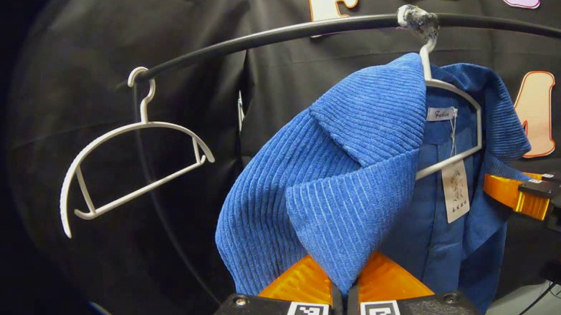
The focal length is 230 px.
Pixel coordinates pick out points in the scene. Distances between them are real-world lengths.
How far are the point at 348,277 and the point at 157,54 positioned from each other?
655mm

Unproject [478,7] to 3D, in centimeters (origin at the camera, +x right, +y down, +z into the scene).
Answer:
(56.3, -52.6, 34.5)

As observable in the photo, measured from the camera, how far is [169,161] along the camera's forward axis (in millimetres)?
595

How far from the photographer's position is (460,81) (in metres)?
0.172

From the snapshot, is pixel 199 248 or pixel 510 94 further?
pixel 199 248

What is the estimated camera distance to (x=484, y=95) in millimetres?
178

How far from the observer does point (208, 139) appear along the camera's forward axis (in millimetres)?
707

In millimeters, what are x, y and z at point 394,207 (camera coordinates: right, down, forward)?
(56, 30, 103)

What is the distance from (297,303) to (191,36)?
739mm

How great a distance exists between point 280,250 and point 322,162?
0.211 ft

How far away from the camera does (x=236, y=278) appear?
12.0cm

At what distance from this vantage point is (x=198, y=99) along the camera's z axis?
0.648 meters

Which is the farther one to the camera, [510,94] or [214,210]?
[214,210]

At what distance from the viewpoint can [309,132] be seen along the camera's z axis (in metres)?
0.127

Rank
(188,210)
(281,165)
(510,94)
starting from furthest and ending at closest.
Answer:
1. (188,210)
2. (510,94)
3. (281,165)

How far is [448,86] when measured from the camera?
0.556 ft

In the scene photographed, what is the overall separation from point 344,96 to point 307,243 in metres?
0.098

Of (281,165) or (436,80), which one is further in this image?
(436,80)

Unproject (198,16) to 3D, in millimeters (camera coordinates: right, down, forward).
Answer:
(-304, -482, 569)

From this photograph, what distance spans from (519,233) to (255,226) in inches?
31.44

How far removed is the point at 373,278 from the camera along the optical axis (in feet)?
0.300

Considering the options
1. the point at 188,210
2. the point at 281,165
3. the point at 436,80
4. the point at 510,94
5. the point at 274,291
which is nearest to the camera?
the point at 274,291

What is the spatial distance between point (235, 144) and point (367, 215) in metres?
0.736
